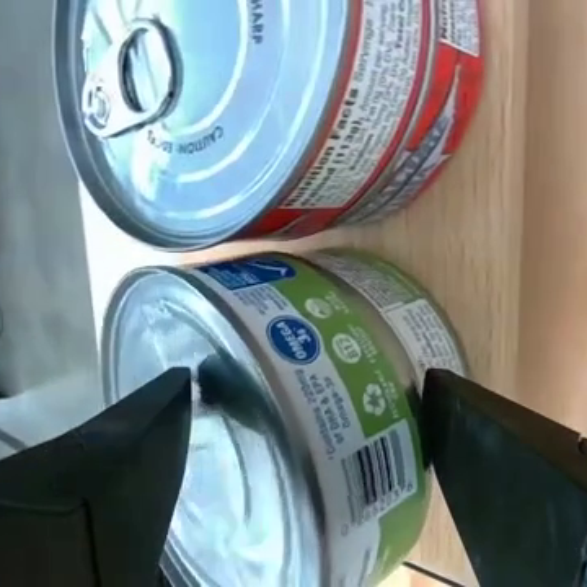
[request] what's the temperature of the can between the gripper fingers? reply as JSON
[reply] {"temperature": null, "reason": "can't tell from a photo"}
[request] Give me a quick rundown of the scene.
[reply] Two metal food cans are lying on a light wood-look surface, one with a red label and a pull tab, the other with a green and white label. Black gripper fingers are on either side of the green and white one. There's a grey area off to the left.
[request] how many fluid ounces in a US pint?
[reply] A US pint is 16 US fluid ounces.
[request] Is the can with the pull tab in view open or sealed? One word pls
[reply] Sealed
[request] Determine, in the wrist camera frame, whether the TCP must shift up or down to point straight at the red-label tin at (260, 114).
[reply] Up
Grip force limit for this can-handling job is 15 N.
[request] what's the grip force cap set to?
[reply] 15 N
